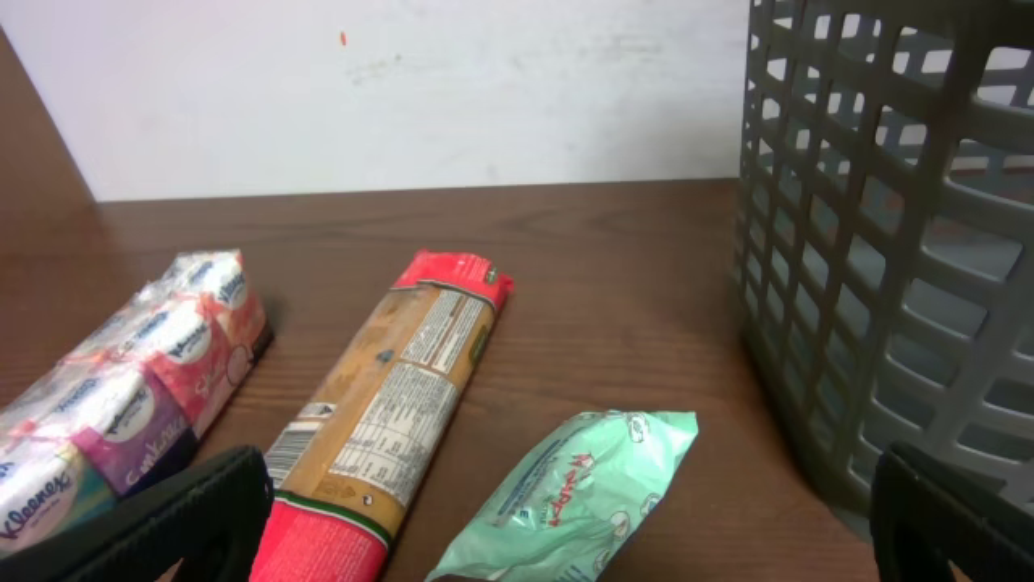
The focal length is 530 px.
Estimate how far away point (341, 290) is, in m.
0.451
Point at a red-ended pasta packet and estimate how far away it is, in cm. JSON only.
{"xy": [396, 411], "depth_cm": 29.1}
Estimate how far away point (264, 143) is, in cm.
59.6
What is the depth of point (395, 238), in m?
0.524
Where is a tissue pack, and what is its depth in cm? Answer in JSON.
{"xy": [112, 403], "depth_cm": 25.8}
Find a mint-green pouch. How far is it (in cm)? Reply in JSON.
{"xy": [575, 495], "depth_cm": 22.3}
